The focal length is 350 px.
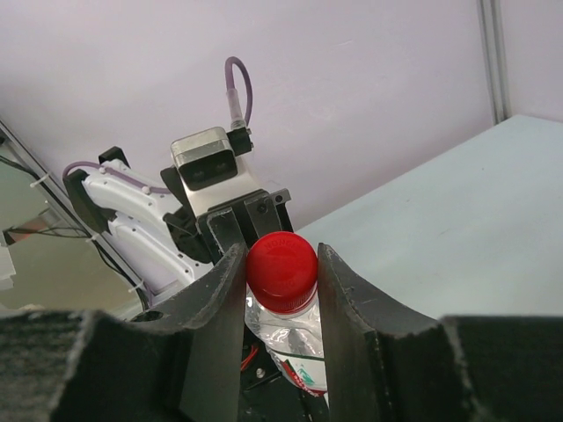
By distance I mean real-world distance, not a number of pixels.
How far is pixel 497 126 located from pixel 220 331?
3.191 ft

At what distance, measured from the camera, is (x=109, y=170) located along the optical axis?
49.5 cm

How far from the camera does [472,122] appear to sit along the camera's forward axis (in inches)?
35.66

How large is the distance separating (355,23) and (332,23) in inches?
2.12

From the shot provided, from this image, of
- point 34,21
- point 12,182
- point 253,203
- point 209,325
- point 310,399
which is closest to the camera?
point 209,325

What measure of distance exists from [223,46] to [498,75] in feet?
2.186

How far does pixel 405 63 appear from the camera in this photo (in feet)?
2.608

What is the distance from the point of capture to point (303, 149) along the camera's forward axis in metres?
0.830

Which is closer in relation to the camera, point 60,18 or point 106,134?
point 60,18

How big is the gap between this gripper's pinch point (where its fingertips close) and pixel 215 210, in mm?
131

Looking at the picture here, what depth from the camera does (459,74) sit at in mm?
837

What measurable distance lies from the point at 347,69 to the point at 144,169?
503 millimetres

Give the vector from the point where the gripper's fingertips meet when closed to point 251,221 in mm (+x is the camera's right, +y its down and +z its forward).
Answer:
(-25, -10, 115)

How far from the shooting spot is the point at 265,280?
0.455 ft

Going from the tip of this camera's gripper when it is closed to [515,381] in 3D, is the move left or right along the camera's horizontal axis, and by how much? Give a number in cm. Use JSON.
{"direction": "right", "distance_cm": 2.2}

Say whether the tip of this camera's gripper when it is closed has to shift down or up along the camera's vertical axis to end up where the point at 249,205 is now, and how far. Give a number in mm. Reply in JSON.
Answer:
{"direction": "up", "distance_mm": 23}

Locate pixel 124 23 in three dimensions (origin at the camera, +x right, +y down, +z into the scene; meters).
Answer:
(-0.298, -0.352, 0.631)

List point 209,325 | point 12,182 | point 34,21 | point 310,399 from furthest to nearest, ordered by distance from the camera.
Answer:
1. point 12,182
2. point 34,21
3. point 310,399
4. point 209,325

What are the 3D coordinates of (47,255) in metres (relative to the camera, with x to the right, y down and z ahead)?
(-0.701, 0.125, 1.005)

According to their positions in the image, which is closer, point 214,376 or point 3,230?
point 214,376

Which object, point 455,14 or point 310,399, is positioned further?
point 455,14

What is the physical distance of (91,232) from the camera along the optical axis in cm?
75.5

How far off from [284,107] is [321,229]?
0.960ft

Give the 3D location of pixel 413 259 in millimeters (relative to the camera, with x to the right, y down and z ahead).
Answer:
(230, 84, 613)

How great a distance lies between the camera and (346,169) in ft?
2.882

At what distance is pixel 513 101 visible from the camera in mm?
859

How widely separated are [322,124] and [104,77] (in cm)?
46.8
